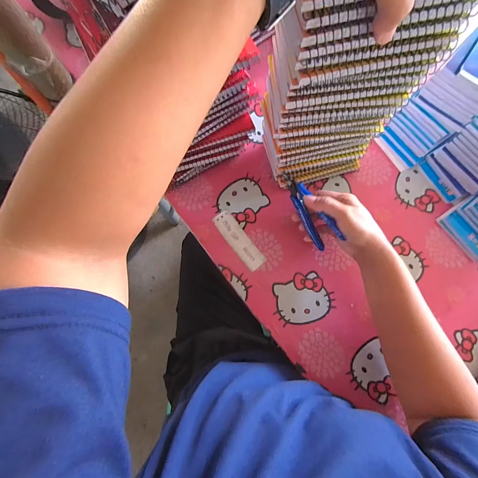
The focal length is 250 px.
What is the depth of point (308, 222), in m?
0.34
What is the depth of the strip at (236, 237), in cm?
39.9
